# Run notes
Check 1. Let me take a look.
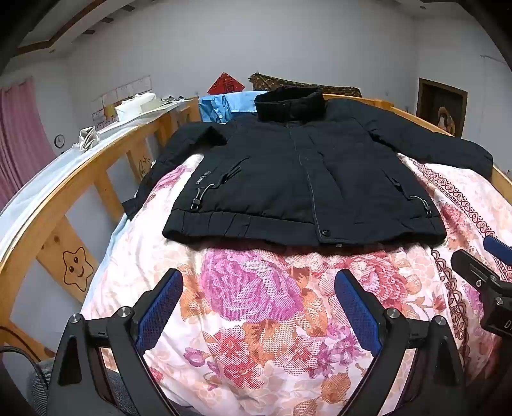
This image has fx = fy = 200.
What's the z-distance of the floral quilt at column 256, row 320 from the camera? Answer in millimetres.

Approx. 181 mm.

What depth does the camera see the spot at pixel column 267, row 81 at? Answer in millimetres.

Approx. 1864 mm.

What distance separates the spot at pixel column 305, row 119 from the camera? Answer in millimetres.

Approx. 634 mm.

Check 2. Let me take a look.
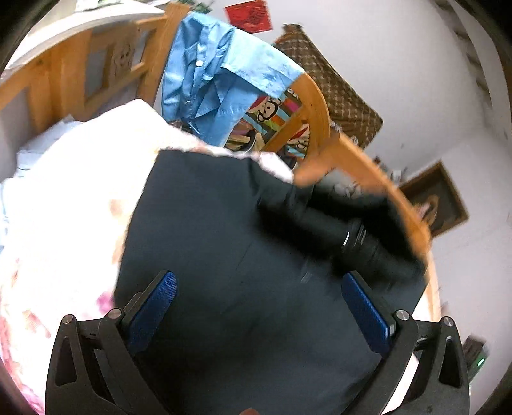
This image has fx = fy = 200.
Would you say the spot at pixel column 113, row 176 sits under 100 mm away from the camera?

No.

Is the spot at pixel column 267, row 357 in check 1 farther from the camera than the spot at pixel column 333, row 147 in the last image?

No.

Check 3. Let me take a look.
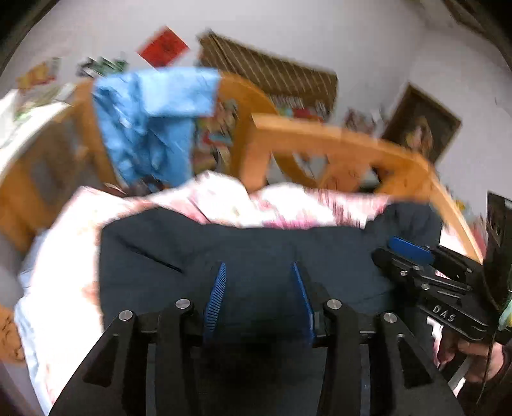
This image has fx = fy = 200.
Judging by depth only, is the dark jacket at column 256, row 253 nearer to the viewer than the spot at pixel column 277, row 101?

Yes.

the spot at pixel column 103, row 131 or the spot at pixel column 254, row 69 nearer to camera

The spot at pixel column 103, row 131.

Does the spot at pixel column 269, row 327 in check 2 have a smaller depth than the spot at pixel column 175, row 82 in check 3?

Yes.

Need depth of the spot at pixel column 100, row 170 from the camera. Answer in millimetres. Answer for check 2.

Approx. 128 mm.

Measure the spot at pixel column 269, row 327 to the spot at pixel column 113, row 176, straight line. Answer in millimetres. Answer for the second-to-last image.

Approx. 196 mm.

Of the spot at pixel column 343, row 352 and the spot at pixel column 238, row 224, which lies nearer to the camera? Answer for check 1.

The spot at pixel column 343, row 352.

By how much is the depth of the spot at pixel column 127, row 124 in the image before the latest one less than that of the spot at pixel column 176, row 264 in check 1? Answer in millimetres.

67 mm.

